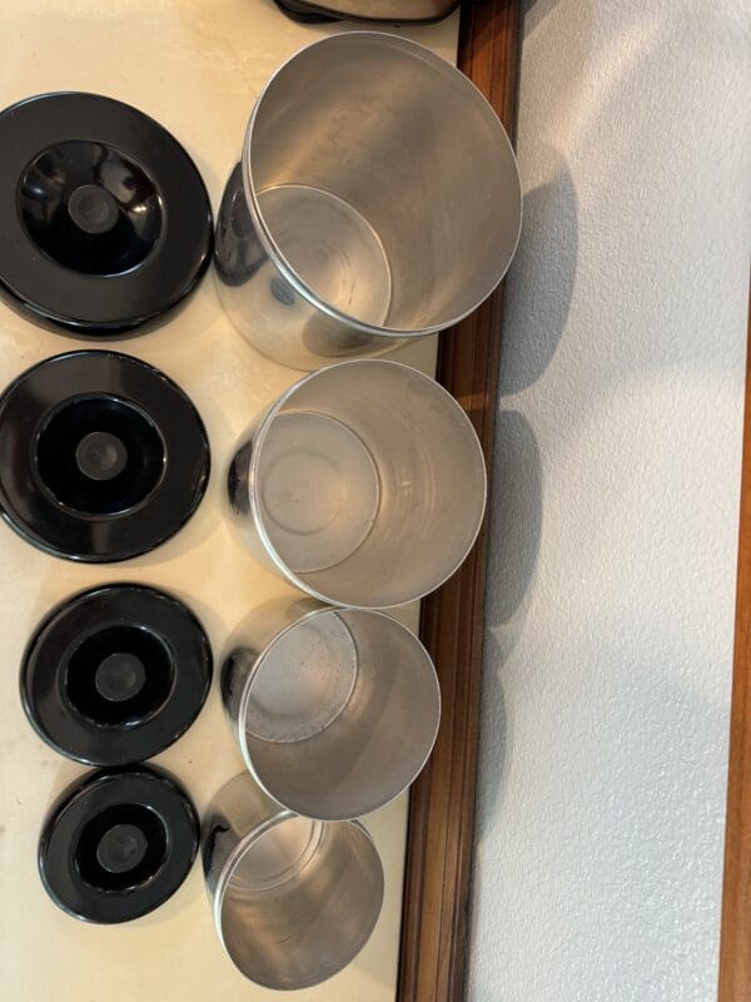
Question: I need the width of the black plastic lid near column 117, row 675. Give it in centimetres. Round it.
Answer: Around 13 cm.

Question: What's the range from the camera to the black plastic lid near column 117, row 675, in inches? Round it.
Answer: Around 31 in.

